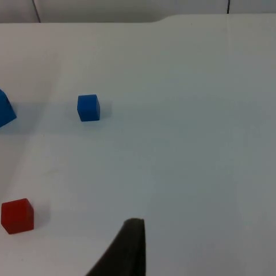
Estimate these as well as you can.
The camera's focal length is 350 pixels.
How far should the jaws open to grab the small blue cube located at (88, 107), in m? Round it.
Approximately 0.03 meters
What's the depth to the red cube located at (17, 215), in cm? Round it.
Approximately 41 centimeters
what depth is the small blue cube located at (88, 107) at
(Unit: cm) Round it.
Approximately 53 centimeters
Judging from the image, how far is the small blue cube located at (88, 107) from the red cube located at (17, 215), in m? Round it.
Approximately 0.19 meters
